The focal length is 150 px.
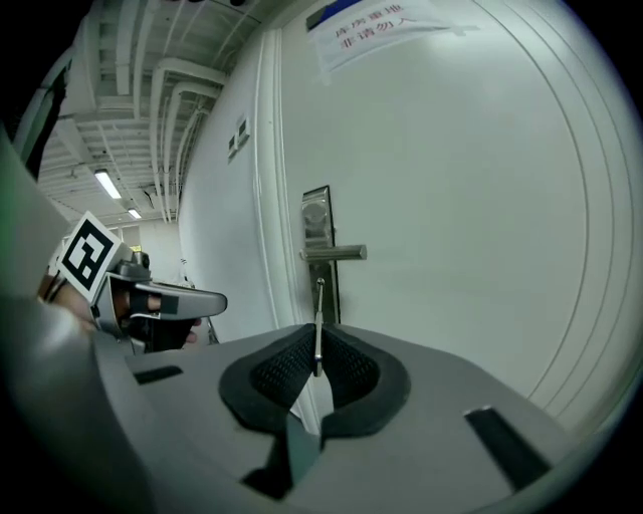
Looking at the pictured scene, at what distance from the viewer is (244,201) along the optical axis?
0.502m

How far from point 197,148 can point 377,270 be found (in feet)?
6.474

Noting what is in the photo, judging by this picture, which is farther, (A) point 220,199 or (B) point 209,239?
(B) point 209,239

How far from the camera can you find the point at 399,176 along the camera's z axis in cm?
20.2

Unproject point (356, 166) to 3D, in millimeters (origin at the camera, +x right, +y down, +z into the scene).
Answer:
(63, -151, 242)

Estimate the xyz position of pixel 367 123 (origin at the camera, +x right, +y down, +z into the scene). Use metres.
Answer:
(0.081, -0.223, 0.210)

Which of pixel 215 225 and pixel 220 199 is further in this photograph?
pixel 215 225

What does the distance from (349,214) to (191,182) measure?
2.065m

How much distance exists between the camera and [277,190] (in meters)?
0.373

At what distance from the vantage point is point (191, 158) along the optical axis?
139.0 centimetres

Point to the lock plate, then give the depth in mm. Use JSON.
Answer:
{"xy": [318, 229], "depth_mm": 304}

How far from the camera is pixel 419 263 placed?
205 mm

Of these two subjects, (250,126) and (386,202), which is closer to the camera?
(386,202)

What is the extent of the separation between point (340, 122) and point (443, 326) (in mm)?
406

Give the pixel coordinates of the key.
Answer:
[318,313]

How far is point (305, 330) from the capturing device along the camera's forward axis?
0.307ft

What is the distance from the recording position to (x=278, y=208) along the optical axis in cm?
38.0

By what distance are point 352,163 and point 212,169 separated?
96.7cm

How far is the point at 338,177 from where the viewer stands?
267 millimetres
